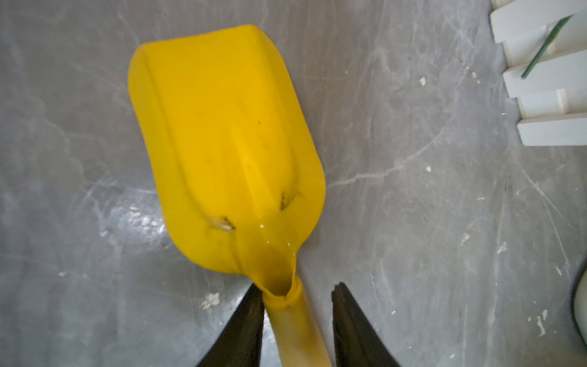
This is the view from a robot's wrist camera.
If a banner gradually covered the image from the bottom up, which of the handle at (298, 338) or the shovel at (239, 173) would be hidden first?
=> the handle
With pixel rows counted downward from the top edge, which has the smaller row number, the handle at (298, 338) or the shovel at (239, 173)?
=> the shovel
